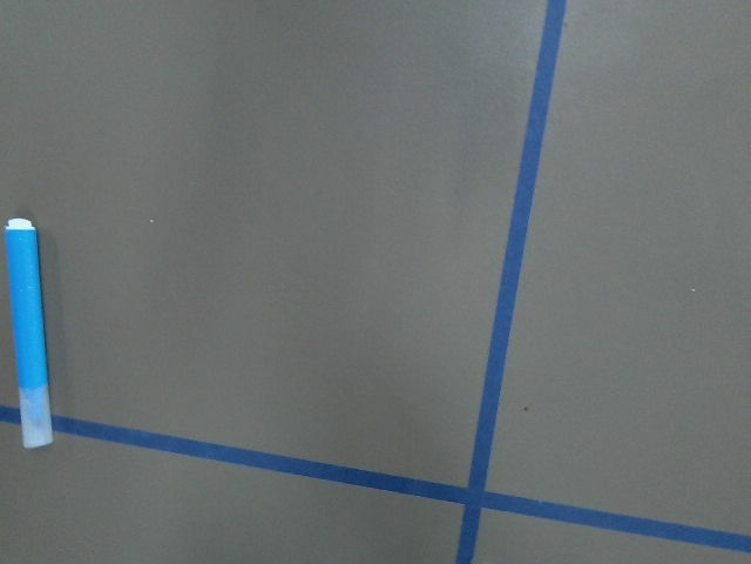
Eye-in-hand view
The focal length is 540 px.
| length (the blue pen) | 13.9 cm |
